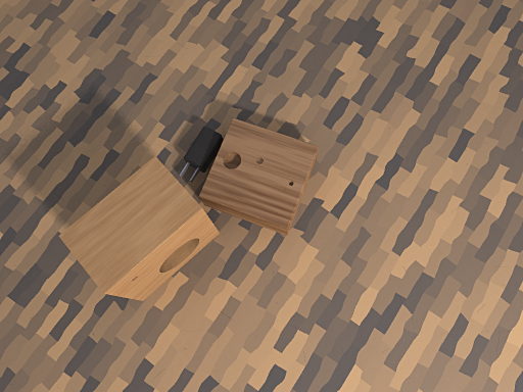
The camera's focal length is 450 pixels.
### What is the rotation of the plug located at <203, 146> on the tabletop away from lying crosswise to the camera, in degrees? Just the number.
61

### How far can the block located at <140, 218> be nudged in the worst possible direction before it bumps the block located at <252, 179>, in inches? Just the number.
0.3

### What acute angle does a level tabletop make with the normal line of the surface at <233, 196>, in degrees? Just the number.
90

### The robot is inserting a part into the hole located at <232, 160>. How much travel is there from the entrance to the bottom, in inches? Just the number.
0.4

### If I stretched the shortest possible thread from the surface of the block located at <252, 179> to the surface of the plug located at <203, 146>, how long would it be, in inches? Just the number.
0.3

